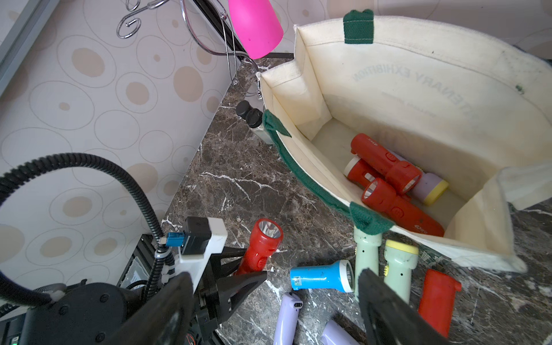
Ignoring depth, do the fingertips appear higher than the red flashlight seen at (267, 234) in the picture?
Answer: no
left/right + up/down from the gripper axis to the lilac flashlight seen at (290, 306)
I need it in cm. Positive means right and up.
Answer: [+2.7, -28.5]
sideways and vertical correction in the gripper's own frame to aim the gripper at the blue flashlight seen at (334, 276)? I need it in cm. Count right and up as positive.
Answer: [+10.1, -21.3]
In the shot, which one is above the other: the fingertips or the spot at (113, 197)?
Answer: the spot at (113, 197)
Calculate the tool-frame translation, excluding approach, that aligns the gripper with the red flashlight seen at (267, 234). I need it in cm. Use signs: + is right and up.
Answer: [-1.2, -10.5]
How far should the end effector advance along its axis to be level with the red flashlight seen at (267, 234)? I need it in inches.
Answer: 5.6
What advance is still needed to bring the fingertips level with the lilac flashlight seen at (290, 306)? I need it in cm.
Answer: 15.7
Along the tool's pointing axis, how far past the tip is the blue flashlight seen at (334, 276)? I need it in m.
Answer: 0.162
